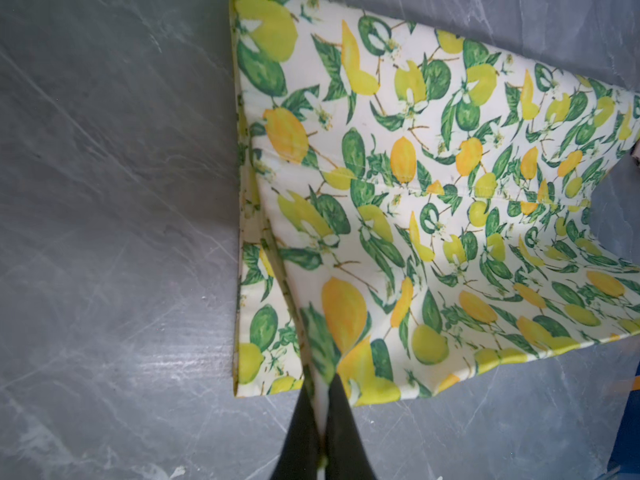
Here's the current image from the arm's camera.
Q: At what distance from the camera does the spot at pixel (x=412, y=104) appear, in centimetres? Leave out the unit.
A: 15.0
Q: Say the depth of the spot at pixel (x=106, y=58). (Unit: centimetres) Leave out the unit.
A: 11.3
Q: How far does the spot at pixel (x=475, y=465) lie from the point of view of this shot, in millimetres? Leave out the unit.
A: 293
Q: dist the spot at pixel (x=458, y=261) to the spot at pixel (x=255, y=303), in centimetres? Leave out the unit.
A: 14.7
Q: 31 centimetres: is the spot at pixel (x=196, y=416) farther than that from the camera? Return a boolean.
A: False
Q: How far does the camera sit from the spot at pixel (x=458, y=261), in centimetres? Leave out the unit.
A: 19.8
